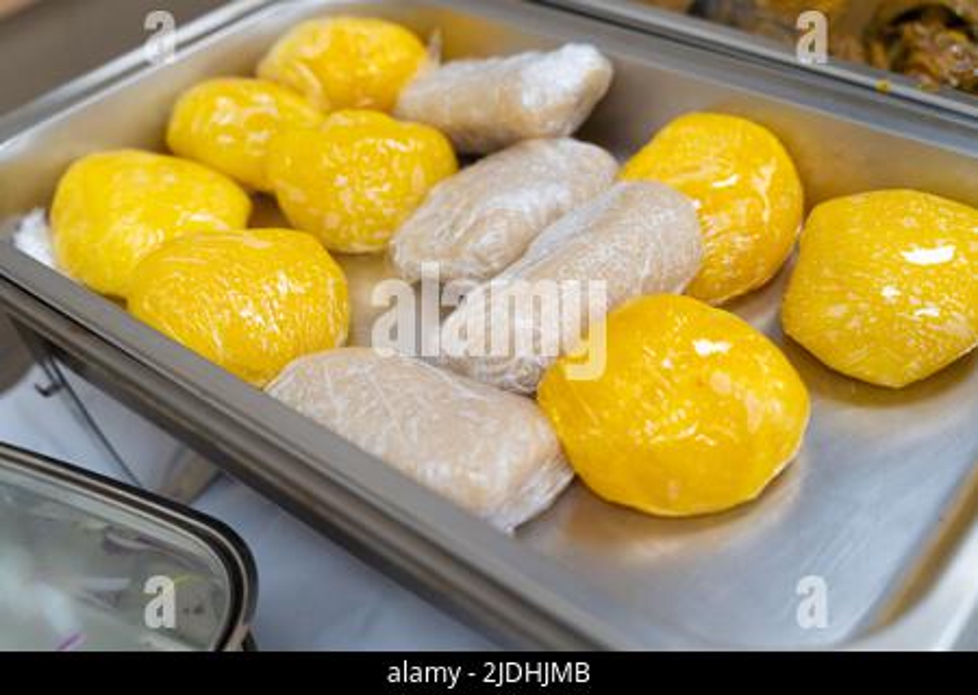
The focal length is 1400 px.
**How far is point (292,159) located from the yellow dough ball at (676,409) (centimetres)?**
24.6 centimetres.

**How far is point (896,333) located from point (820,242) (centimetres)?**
5.4 centimetres.

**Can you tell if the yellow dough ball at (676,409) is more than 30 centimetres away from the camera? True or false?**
True.

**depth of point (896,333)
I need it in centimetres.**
55.2 centimetres.

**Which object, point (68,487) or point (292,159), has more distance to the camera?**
Point (292,159).

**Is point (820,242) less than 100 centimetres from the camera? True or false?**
True.

